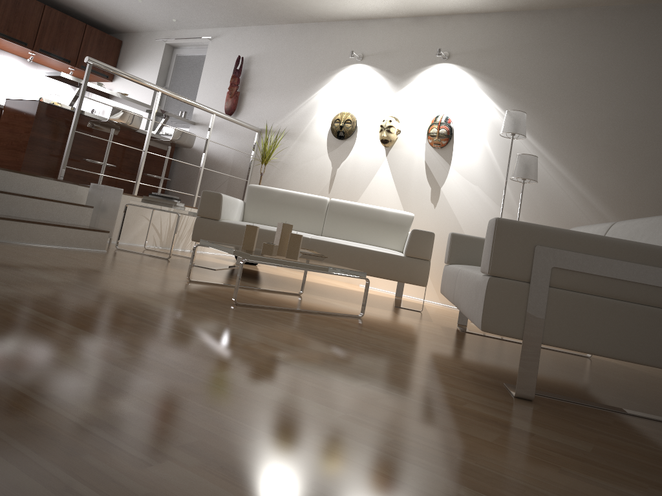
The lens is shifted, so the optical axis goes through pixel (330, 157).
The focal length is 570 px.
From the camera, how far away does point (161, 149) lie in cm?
702

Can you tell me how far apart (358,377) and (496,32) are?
435cm

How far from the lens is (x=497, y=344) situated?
311 cm

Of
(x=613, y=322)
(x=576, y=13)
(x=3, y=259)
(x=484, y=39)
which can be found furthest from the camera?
(x=484, y=39)

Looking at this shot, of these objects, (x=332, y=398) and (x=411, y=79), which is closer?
(x=332, y=398)

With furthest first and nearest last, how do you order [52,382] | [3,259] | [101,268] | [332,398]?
[101,268] → [3,259] → [332,398] → [52,382]

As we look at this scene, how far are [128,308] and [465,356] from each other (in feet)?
4.75

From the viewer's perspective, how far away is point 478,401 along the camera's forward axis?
1.71 meters

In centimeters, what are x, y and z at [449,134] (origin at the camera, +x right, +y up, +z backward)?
(112, 22, -536)

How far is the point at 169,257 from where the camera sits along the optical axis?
14.6ft

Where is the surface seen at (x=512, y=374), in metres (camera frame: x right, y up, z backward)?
(0.73, -0.87, -2.27)

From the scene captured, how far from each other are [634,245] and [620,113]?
10.3ft

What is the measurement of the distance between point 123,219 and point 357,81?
2.81 meters

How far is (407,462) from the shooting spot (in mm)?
1104

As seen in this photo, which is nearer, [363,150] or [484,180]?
[484,180]

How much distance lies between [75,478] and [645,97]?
486 cm

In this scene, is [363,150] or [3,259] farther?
[363,150]

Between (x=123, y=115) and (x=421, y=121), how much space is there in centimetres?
303

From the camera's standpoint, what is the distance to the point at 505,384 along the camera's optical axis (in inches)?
79.6

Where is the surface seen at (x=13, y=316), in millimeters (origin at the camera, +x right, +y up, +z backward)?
(-938, -470, -1675)

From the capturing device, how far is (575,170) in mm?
4741

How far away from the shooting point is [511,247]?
1.93m

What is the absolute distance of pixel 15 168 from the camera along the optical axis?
5627 mm
